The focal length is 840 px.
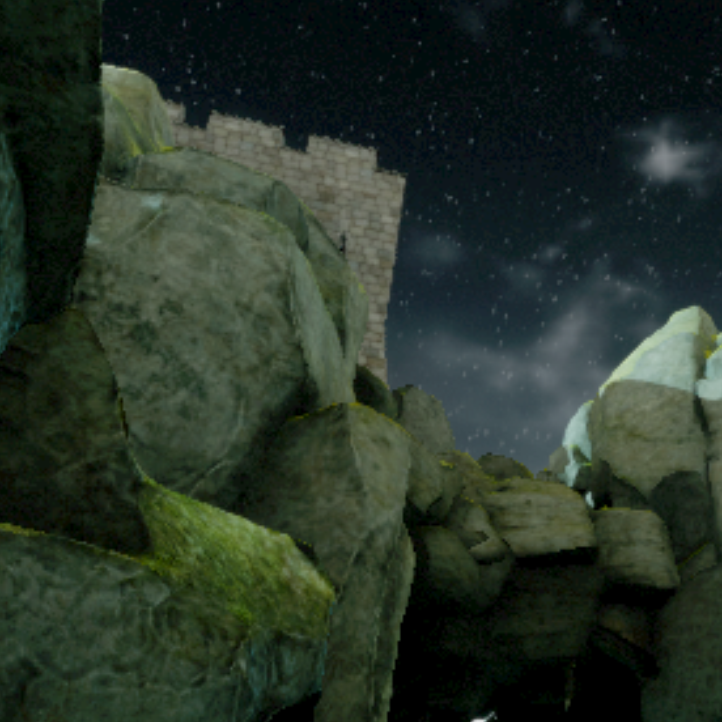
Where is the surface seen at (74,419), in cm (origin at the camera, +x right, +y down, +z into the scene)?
(-212, 51, 682)

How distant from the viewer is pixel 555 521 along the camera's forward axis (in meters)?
21.7

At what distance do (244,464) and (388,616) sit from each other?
3077 millimetres

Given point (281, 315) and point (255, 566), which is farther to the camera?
point (281, 315)

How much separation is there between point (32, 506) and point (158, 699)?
1748 mm

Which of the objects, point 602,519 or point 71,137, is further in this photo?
point 602,519

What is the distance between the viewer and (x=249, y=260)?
12015mm

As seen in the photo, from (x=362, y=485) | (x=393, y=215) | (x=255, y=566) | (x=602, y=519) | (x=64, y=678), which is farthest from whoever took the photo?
(x=393, y=215)

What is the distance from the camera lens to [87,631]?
5222mm

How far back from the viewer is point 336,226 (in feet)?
95.4

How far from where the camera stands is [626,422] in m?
26.5

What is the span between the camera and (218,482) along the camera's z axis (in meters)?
10.7

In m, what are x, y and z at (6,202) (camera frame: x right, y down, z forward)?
(-1.91, -0.80, 5.33)

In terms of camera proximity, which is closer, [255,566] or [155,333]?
[255,566]

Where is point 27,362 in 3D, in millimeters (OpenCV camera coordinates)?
(-2498, 95, 7070)

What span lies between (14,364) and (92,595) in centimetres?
233

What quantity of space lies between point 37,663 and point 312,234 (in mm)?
11771

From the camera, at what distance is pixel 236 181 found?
14217 millimetres

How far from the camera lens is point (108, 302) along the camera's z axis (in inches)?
441

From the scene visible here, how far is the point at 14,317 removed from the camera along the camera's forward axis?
5809mm

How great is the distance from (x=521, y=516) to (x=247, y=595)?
1672 cm

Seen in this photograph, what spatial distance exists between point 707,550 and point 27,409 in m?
20.2

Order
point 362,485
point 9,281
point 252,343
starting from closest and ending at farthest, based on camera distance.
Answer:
point 9,281 < point 362,485 < point 252,343
